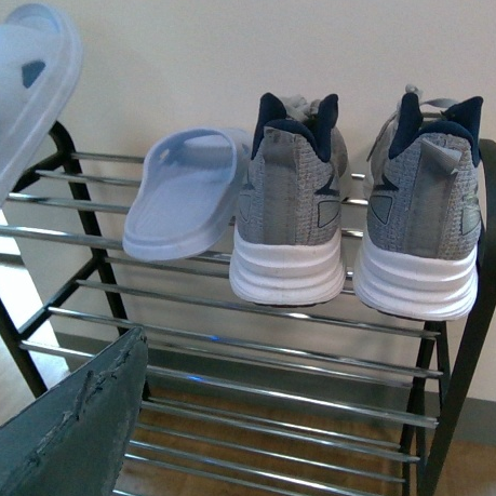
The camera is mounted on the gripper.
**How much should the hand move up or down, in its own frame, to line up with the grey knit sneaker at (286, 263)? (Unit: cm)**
down 7.6 cm

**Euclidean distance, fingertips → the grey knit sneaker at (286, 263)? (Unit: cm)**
17.2 cm

